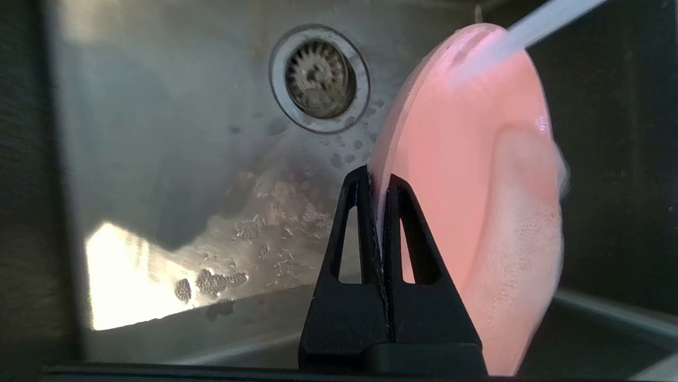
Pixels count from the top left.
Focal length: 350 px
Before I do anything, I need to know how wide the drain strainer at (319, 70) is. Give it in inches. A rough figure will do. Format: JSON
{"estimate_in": 4}

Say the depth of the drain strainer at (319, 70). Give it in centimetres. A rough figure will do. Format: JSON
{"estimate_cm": 38}

